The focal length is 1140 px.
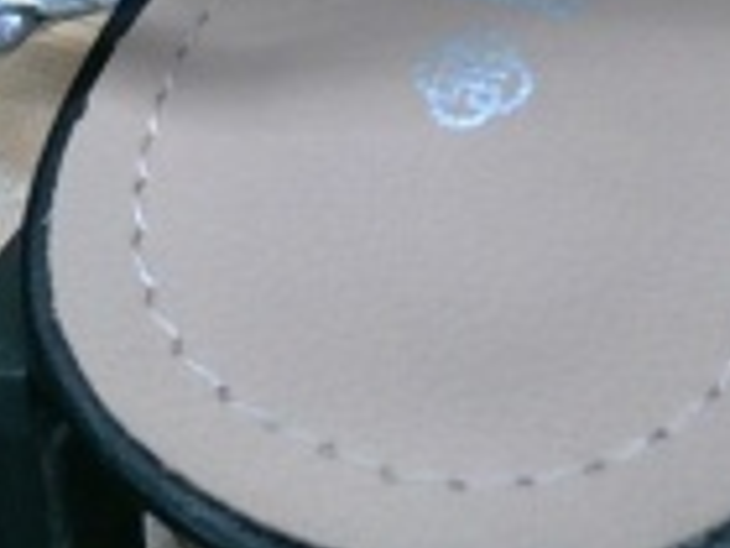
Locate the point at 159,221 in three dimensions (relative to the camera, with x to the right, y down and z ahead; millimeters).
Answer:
(-12, -3, 66)

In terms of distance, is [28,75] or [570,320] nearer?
[570,320]

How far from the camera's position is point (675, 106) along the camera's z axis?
64 millimetres

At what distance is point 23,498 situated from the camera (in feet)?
0.215

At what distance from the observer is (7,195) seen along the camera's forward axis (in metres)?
0.131

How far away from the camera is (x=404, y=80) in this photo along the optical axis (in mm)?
68

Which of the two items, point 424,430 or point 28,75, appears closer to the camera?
point 424,430

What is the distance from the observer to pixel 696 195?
6.1 cm

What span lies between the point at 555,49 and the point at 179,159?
0.077 feet

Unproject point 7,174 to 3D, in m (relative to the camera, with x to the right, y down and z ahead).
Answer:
(-0.041, -0.012, 0.132)

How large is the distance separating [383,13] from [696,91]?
0.066 feet

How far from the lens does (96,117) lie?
0.231 ft

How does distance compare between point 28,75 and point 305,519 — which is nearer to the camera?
point 305,519

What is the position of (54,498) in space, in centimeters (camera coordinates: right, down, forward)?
(-1.7, 1.3, 6.6)

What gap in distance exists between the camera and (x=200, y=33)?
72 mm

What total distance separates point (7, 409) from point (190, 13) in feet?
0.090

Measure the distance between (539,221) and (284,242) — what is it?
0.56 inches

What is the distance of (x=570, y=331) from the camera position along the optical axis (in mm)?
58

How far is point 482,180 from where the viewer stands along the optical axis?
0.064 m

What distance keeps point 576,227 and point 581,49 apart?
1.2 centimetres
